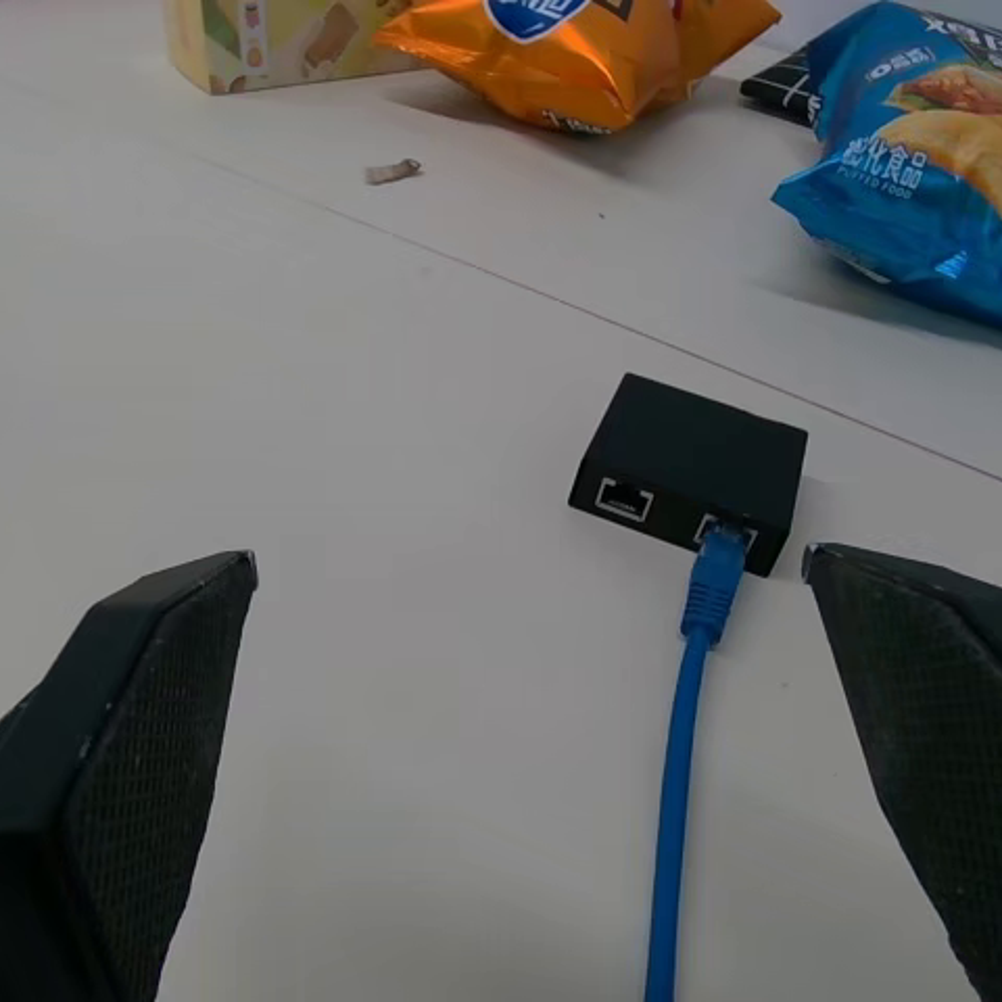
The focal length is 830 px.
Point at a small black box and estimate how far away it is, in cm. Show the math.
Position in the image: (679, 460)
Edges: (595, 435), (793, 507)
Size in pixels = √((793 − 595)² + (507 − 435)²) = 211 px
Physical size ≈ 5.4 cm
Depth = focal length × physical size ÷ size in pixels = 830 × 5.4 ÷ 211 = 21.2 cm
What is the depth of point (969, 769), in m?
0.071
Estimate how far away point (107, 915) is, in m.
0.062
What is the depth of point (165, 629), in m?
0.075
